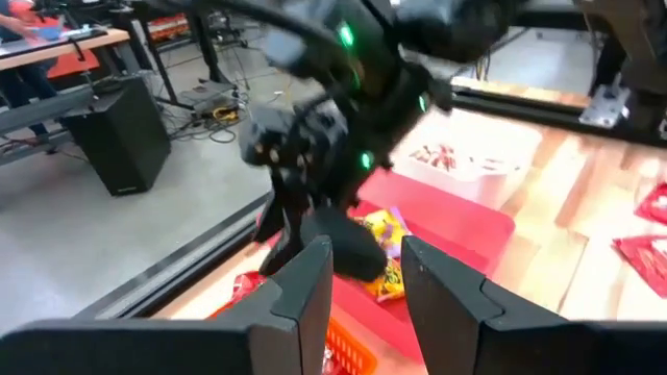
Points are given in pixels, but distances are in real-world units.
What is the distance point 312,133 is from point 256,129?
40 mm

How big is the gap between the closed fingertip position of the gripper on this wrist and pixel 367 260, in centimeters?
11.6

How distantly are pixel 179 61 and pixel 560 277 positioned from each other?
4927mm

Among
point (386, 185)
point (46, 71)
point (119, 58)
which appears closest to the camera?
point (386, 185)

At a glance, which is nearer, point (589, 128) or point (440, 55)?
point (440, 55)

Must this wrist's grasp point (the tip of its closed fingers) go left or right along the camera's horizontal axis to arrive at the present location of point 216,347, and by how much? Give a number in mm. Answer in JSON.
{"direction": "left", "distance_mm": 23}

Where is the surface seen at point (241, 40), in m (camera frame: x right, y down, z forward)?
(-1.351, -2.137, 4.765)

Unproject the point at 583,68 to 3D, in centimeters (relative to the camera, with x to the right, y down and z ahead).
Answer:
(208.0, -103.4, 281.8)

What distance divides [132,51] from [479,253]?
3.198 metres

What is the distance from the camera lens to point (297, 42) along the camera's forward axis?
0.189m

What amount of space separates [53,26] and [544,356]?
3386 mm

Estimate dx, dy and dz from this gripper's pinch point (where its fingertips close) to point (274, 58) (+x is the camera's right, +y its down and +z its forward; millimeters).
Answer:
(-47, -98, 93)

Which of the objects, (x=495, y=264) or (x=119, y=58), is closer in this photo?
(x=495, y=264)

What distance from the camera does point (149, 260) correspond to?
172.3 centimetres

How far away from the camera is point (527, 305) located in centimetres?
6.3

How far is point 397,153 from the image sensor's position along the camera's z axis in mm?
525

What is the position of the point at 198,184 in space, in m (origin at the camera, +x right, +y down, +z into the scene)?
(-0.925, -0.039, 2.257)

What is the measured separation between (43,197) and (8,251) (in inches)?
22.27

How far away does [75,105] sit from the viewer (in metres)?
2.037

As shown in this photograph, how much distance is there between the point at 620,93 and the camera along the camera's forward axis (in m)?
0.670

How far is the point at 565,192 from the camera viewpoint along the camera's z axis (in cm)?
49.4

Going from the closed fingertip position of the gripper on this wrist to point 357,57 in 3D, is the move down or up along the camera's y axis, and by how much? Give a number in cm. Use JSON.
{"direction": "up", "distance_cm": 9.9}

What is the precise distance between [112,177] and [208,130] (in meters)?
0.959

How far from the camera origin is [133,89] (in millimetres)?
2271

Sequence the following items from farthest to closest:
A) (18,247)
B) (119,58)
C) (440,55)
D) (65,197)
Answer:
(119,58), (65,197), (18,247), (440,55)

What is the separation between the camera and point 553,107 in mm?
673
